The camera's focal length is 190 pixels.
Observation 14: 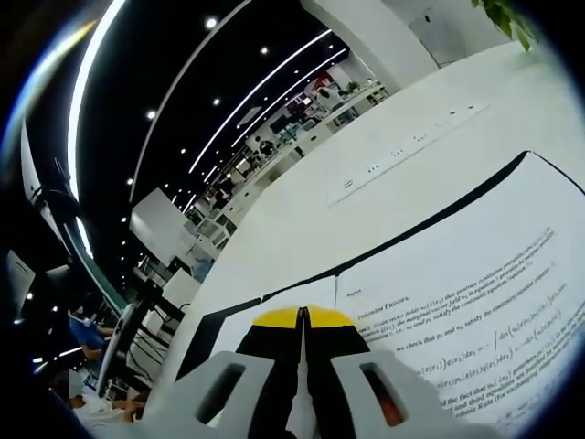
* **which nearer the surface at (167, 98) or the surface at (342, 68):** surface at (167, 98)
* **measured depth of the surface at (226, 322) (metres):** 0.24
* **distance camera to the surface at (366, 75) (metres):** 5.06
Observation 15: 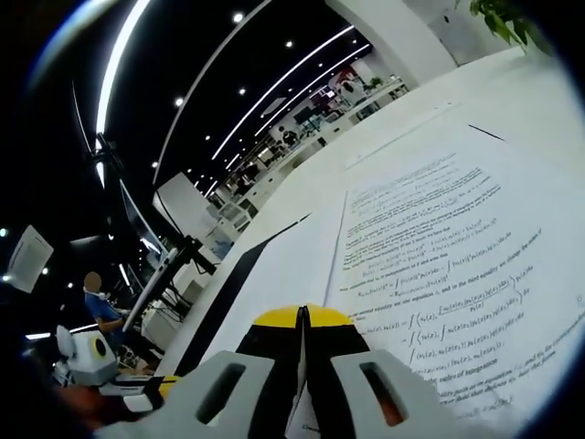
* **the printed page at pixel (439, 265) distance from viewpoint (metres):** 0.08
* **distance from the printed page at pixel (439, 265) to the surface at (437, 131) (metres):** 0.24
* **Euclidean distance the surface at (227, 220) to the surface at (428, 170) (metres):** 3.47
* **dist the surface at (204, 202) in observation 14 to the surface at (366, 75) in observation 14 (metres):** 6.83
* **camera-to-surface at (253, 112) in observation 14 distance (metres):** 5.22
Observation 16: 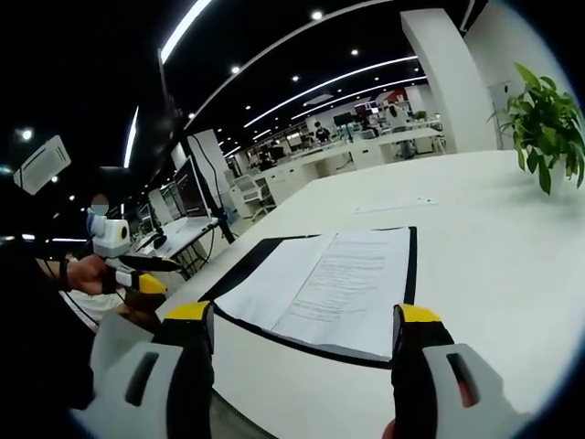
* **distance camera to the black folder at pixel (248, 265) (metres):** 0.54
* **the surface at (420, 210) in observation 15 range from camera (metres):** 0.12
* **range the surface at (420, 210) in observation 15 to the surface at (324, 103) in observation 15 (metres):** 5.14
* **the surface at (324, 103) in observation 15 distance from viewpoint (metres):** 4.22
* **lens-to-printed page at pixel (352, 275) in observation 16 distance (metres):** 0.33
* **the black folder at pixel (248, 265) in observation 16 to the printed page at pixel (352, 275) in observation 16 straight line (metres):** 0.32
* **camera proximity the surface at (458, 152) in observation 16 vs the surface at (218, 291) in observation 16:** surface at (218, 291) in observation 16
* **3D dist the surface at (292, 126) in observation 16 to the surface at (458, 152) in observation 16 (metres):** 4.90
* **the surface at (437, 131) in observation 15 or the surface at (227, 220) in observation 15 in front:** surface at (437, 131) in observation 15
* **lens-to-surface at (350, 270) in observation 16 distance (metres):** 0.34
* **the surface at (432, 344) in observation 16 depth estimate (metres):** 0.07
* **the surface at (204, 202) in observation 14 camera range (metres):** 4.88
